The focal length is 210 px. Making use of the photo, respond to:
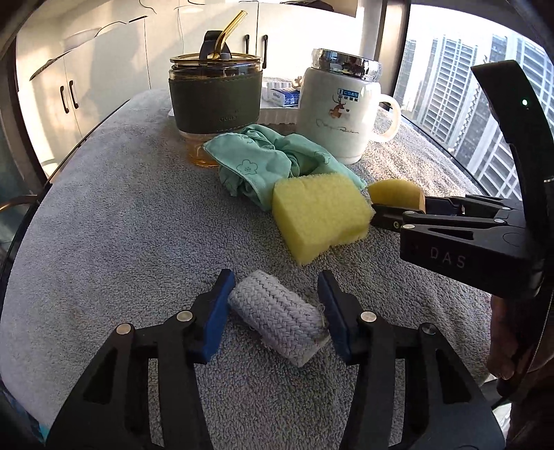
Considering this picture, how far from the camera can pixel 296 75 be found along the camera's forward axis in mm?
652

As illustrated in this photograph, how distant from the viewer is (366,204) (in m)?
0.146

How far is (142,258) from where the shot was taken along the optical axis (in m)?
0.130

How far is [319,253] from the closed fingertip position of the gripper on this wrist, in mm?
32

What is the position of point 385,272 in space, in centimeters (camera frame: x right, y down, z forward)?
(8.0, 3.7, 13.6)

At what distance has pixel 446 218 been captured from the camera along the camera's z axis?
0.093 m

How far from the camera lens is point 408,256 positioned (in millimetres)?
93

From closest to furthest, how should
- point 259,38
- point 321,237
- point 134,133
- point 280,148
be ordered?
point 321,237
point 280,148
point 134,133
point 259,38

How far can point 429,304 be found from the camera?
11.8 cm

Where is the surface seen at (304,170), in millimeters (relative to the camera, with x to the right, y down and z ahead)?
(24, -41, 168)

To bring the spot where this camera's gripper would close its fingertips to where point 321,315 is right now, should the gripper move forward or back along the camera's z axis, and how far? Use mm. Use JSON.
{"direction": "back", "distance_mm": 35}

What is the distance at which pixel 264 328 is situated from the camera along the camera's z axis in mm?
91

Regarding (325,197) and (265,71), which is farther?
(265,71)

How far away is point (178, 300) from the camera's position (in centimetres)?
11.4

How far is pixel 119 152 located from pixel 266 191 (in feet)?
0.794

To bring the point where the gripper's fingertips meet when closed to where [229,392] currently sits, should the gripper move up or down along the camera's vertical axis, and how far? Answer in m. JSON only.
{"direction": "down", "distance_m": 0.053}

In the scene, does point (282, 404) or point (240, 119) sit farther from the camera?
point (240, 119)

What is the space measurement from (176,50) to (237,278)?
0.766 m

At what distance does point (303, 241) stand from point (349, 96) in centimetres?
14.6

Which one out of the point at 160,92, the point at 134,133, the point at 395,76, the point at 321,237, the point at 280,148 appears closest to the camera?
the point at 321,237

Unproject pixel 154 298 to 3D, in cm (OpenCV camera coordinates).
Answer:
(-7.6, 4.8, 11.3)

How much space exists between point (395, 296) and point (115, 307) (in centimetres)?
18.8

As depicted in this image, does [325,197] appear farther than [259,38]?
No

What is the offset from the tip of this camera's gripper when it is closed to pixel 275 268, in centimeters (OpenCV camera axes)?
(0.0, -0.5, 0.4)

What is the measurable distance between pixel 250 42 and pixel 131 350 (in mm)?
798

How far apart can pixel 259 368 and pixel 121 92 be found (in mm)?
895

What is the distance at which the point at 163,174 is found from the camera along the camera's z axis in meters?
0.194
